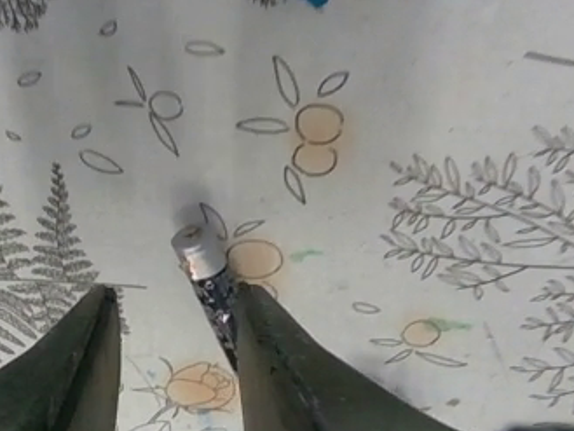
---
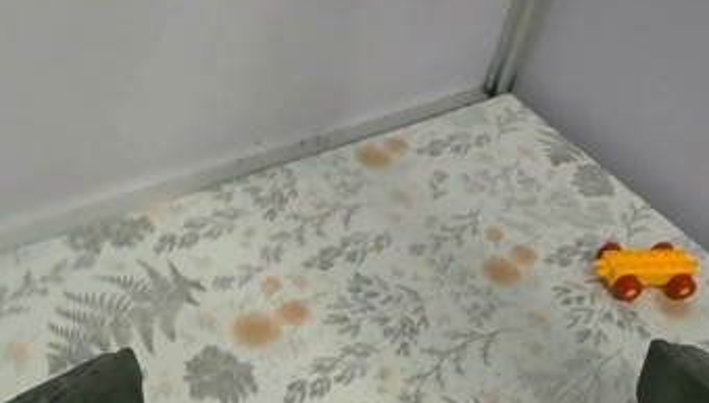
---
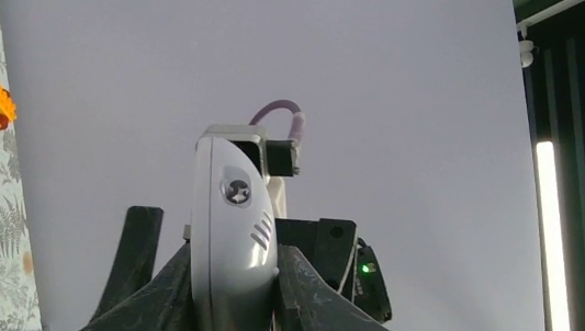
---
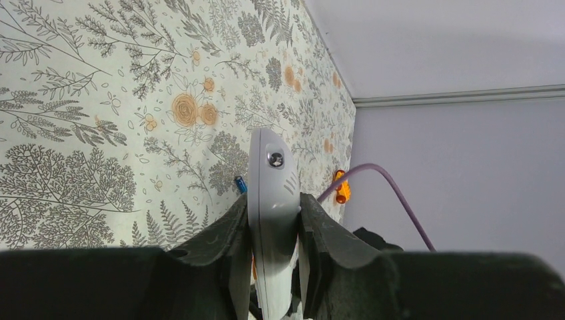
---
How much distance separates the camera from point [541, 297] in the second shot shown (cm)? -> about 87.7 centimeters
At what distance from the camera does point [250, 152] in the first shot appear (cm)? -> about 16.0 centimeters
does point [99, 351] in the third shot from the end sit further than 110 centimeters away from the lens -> no
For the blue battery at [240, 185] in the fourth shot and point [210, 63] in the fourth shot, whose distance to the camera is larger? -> the blue battery at [240, 185] in the fourth shot
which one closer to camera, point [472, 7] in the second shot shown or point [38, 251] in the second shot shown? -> point [38, 251] in the second shot shown
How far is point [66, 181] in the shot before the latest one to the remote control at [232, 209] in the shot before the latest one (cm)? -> about 80.0 centimeters
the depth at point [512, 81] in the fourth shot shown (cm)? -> about 81.3 centimeters
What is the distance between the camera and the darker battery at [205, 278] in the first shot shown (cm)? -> about 16.9 centimeters
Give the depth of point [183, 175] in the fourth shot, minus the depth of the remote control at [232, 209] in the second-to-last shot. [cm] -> 23.5 centimeters
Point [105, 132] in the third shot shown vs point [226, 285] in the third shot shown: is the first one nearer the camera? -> no
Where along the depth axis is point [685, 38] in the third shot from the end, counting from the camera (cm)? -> about 96.5 centimeters
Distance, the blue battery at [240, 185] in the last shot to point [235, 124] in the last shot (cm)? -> about 9.1 centimeters
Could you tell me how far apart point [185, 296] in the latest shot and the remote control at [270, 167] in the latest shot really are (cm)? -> about 6.9 centimeters
